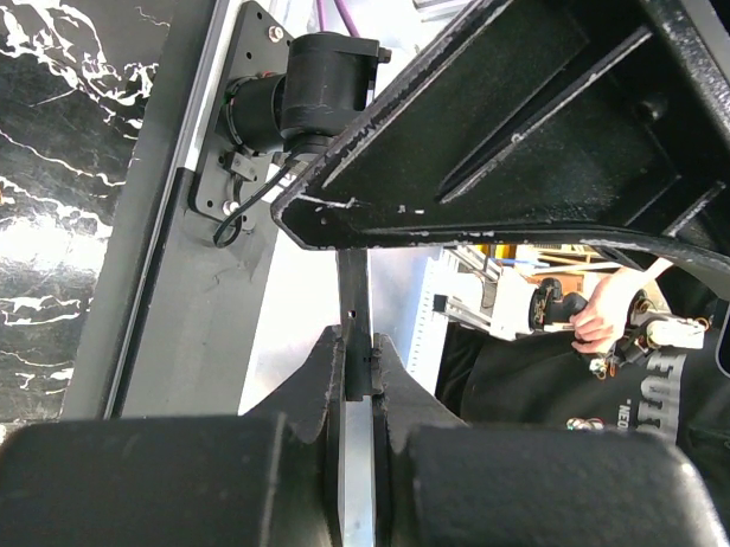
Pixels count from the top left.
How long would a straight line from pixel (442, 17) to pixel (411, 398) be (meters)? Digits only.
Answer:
0.699
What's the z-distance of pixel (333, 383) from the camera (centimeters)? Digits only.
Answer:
9.4
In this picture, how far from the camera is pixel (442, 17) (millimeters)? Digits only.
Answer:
658
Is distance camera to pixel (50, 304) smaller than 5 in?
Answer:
nope
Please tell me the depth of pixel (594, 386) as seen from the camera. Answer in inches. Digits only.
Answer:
43.7
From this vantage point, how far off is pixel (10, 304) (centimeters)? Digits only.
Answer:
29.2
